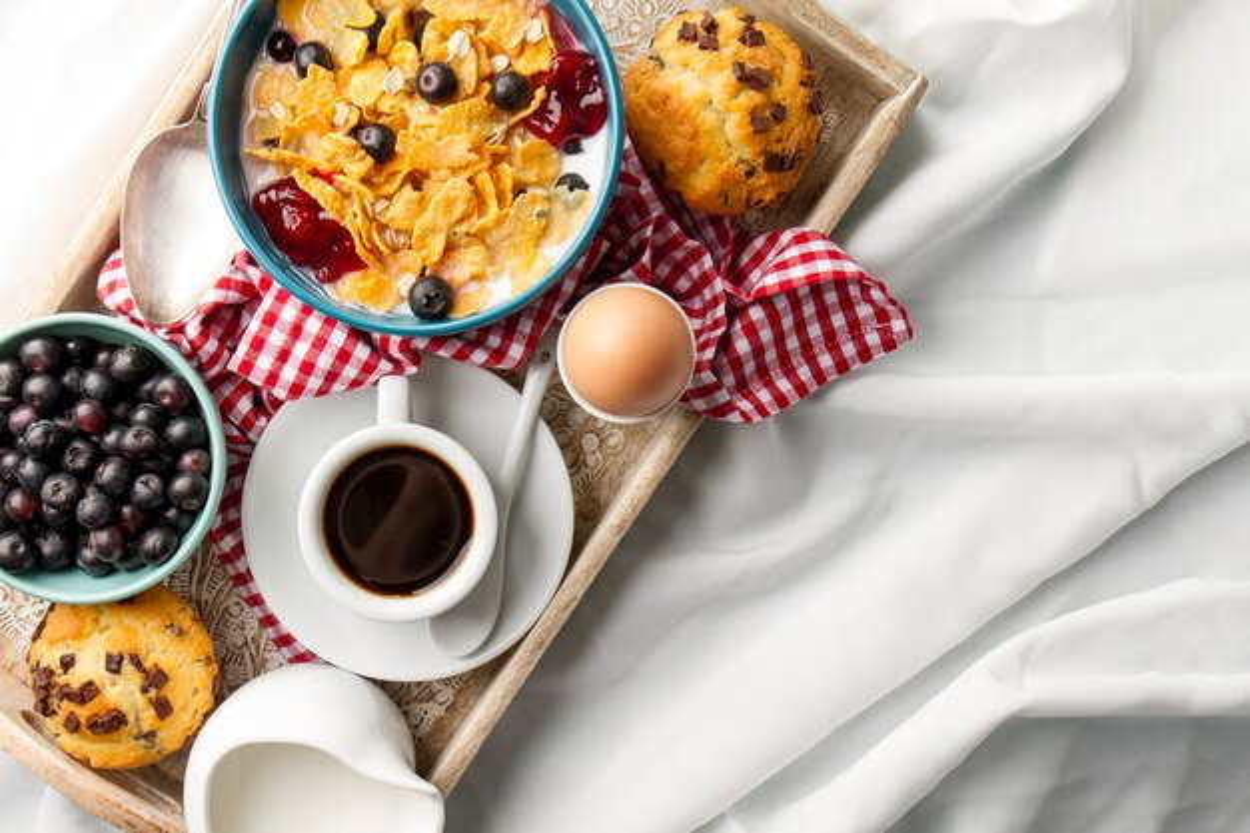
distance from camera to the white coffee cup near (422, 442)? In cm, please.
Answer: 70.4 cm
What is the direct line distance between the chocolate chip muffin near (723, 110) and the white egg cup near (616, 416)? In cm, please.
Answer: 11.4 cm
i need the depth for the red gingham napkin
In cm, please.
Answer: 72.7 cm
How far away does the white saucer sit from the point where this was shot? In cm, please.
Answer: 73.3 cm
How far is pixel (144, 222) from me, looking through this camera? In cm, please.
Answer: 72.6 cm
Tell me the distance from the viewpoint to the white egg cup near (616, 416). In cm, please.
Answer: 70.1 cm
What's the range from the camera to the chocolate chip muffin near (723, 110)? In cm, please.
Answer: 70.1 cm
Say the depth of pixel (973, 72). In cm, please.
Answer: 77.0 cm
